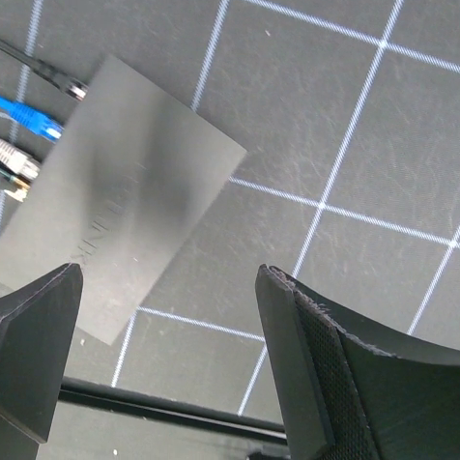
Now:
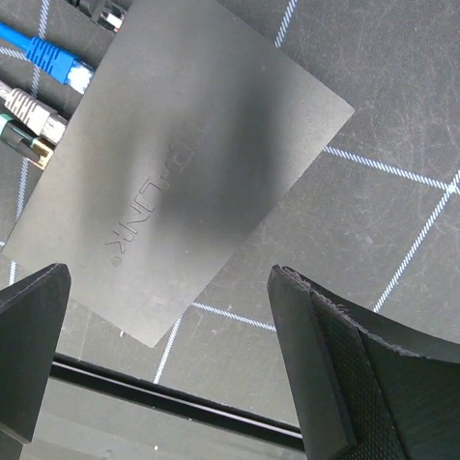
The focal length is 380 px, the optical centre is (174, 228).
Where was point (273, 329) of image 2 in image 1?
[209, 325]
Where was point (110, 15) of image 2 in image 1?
[75, 88]
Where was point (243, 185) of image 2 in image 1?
[175, 205]
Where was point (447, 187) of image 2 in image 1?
[319, 205]
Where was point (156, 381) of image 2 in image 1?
[113, 384]
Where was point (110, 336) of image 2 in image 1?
[72, 346]
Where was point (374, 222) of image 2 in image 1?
[273, 233]
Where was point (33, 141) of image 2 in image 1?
[11, 178]
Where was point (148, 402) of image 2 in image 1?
[106, 406]
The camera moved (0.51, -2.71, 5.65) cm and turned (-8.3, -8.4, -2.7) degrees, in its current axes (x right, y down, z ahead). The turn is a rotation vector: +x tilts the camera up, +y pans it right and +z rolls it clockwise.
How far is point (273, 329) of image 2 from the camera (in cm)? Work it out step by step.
In image 1: (209, 325)
Lens distortion: small
Without the rotation = (209, 325) rotated by (8.3, 8.4, 2.7) degrees = (261, 272)
Disparity in y = 272 - 329 = -57 px
Pixels from centre = 272 - 228 = 44 px
Depth = (focal length * move down - pixels from centre * move ahead) / disparity = (380 * (-2.71) - 44 * 5.65) / (-57) = (-1029.8 - 248.6) / (-57) = -1278.4 / (-57) = 22.4 cm
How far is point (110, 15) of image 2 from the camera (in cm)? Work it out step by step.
In image 1: (75, 88)
Lens distortion: small
Without the rotation = (75, 88) rotated by (8.3, 8.4, 2.7) degrees = (136, 23)
Disparity in x = 136 - 110 = 26 px
Pixels from centre = 136 - 174 = -38 px
Depth = (focal length * move right - pixels from centre * move ahead) / disparity = (380 * 0.51 - (-38) * 5.65) / 26 = (193.8 - (-214.7)) / 26 = 408.5 / 26 = 15.7 cm
